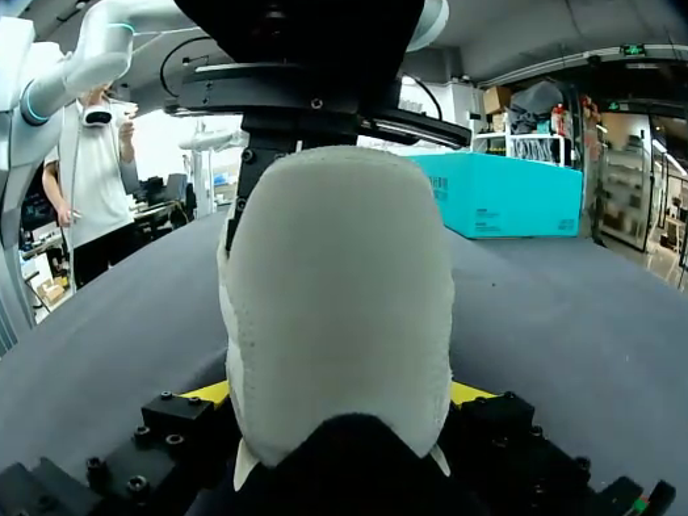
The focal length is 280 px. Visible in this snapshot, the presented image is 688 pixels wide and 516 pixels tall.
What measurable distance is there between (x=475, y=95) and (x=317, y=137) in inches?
222.66

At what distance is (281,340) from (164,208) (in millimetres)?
2129

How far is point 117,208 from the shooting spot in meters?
0.938

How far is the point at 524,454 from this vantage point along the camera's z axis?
4.6cm

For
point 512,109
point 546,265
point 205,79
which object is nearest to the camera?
point 205,79

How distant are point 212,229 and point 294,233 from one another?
0.645 meters

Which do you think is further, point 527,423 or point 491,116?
point 491,116

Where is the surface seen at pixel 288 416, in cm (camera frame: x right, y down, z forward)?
(-1.4, 3.8, 5.8)

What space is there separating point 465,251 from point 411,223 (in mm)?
330

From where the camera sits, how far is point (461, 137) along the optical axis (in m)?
0.099

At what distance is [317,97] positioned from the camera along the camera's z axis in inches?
3.48

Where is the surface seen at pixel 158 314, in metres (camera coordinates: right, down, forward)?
(-0.188, 0.054, 0.229)

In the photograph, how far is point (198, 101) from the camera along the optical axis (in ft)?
0.288

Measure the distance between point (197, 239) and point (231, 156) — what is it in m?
4.215

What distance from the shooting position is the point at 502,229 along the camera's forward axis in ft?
1.356

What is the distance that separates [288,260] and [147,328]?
227 millimetres

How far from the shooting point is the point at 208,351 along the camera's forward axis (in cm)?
17.6

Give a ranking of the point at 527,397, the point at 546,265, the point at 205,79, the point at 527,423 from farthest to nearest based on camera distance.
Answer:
the point at 546,265 → the point at 527,397 → the point at 205,79 → the point at 527,423

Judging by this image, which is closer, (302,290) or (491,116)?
(302,290)

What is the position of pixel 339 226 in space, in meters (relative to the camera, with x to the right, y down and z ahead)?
(-0.001, -0.007, 0.063)

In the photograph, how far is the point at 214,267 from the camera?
350 mm

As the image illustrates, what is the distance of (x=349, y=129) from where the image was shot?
0.095 metres
